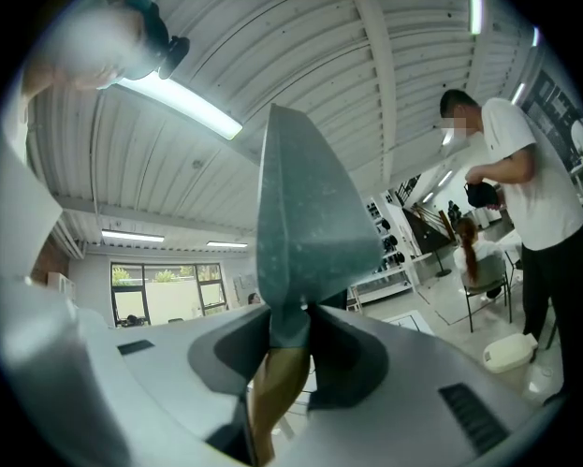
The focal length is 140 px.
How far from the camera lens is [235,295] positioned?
14.320 ft

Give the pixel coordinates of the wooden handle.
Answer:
(276, 386)

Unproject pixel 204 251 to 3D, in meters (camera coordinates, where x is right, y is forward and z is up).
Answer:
(-2.859, 4.212, -0.585)

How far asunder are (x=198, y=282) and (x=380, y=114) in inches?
233.77

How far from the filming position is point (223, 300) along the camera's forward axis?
14.167ft

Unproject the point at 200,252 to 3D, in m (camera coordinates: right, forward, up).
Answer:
(-2.940, 4.115, -0.607)

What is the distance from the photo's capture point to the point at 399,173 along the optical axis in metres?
3.205

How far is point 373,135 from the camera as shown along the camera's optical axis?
1900 mm

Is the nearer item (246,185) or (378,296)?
(246,185)

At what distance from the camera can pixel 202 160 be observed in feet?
5.100

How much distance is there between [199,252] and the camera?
409.0cm

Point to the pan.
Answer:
(301, 227)

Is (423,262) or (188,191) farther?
(423,262)

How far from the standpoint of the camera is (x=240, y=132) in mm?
1406

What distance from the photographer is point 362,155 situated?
2354 mm

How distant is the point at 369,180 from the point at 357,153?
131.6 cm

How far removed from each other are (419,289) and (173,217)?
5439 mm

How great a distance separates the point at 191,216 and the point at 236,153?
1857 millimetres

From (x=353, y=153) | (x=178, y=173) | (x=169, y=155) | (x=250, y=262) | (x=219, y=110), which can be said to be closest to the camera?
(x=219, y=110)
